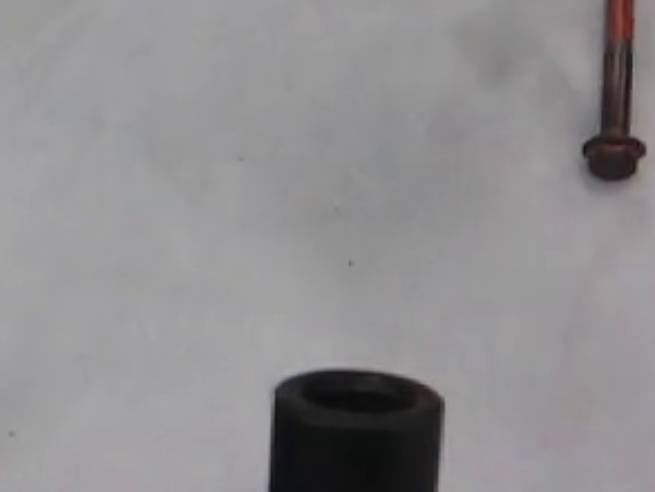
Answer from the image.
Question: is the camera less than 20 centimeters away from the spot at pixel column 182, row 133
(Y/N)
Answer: N

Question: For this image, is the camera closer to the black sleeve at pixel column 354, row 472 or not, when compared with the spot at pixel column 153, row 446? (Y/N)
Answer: Y

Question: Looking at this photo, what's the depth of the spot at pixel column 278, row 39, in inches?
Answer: 15.1

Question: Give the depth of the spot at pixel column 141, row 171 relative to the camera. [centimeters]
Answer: 37.0

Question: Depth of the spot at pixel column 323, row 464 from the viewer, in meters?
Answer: 0.104

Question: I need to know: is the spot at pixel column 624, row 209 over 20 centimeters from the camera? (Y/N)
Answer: Y

